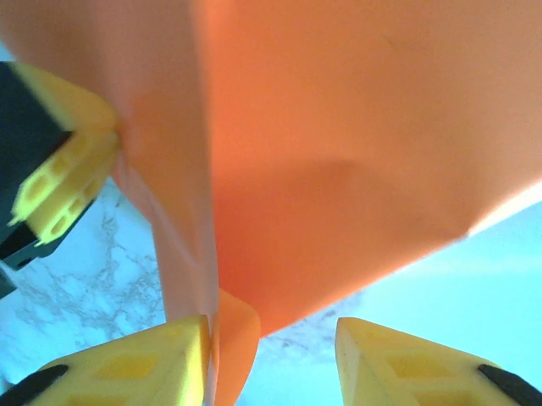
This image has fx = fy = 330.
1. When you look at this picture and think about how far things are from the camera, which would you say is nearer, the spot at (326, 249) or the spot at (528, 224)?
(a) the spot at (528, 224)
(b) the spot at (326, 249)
(a)
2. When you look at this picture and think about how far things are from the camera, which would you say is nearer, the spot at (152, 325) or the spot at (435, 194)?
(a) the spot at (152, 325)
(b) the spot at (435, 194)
(b)
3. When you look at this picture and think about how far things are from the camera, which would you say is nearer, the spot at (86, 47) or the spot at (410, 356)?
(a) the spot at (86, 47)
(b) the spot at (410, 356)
(b)
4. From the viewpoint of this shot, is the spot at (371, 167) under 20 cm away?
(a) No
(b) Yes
(b)
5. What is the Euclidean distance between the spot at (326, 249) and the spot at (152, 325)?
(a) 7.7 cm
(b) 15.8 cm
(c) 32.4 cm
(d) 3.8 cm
(b)
